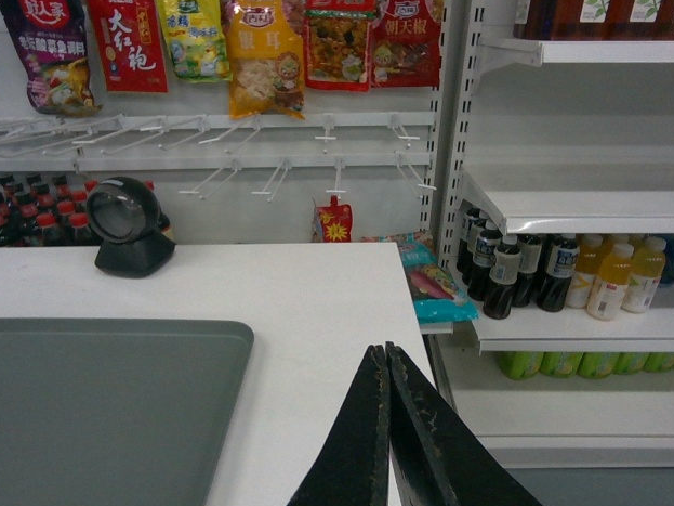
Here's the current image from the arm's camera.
Q1. How distant is point (560, 331) from point (577, 33), in cm?
A1. Estimated: 60.1 centimeters.

Q2. Could you estimate how far point (418, 420) is from the camera, in cm?
A2. 7.4 centimeters or so.

Q3. How far is it from point (301, 208) over to point (418, 420), in cm?
A3. ~106.5 centimeters

Q4. Which of point (577, 33) or point (301, 208) is the shorter distance from the camera?
A4. I'd say point (577, 33).

Q5. which one closer to camera, point (570, 373) or point (379, 98)?
A5. point (379, 98)

Q6. Where along the depth axis is point (464, 273), counting from the camera, in cm?
A6. About 109.4 centimeters from the camera.

Q7. Depth estimate for point (560, 331), please. Report lengths in cm.
A7. Close to 96.0 centimeters.

